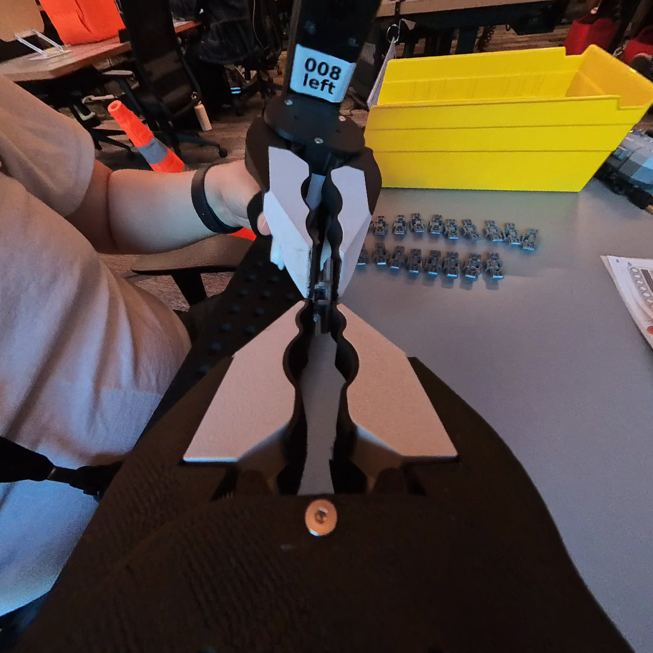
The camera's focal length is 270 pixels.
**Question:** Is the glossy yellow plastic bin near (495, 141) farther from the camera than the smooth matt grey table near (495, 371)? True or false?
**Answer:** True

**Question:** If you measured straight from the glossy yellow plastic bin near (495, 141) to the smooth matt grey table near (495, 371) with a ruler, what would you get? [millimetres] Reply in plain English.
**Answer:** The straight-line distance between the glossy yellow plastic bin near (495, 141) and the smooth matt grey table near (495, 371) is 279 millimetres.

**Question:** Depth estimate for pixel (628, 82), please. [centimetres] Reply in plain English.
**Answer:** Seen from the camera, pixel (628, 82) lies at a depth of 30.5 centimetres.

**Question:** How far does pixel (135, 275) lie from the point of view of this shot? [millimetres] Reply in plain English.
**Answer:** The z-distance from the camera to pixel (135, 275) is 1446 millimetres.

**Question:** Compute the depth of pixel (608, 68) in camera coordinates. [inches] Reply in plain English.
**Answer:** Looking through the camera, pixel (608, 68) is about 13.3 inches away.

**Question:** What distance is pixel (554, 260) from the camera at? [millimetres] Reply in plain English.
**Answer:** Along the camera's viewing axis, pixel (554, 260) is 285 millimetres out.

